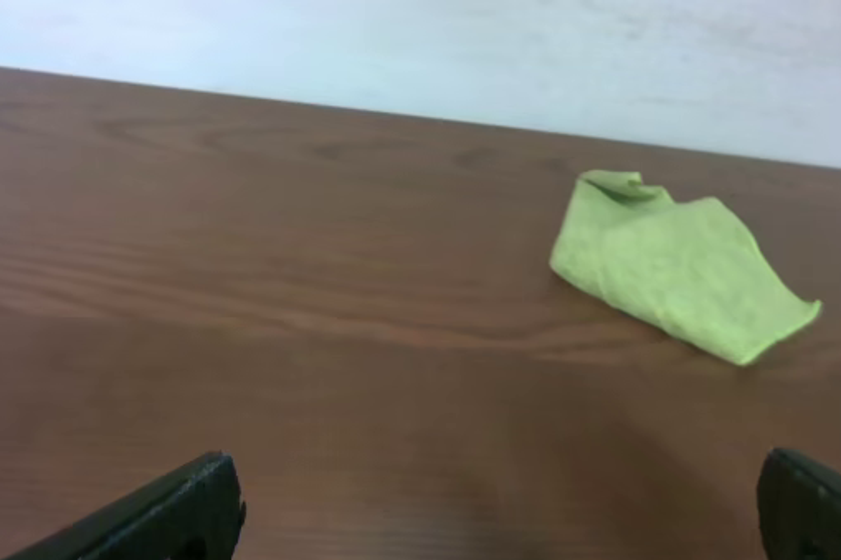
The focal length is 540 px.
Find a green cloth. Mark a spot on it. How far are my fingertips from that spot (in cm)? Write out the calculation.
Where the fingertips would meet: pixel (489, 491), depth ≈ 9.5 cm
Green cloth: pixel (663, 255), depth ≈ 39.7 cm
Ahead = object depth - fingertip depth = 39.7 - 9.5 = 30.2 cm
Right of the fingertips ≈ 12.8 cm
Down from the fingertips ≈ -6.4 cm
Distance = √(ahead² + right² + down²) = √(30.2² + 12.8² + (-6.4)²) = 33.4 cm
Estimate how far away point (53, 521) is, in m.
0.233
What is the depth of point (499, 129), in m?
0.598
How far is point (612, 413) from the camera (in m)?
0.318
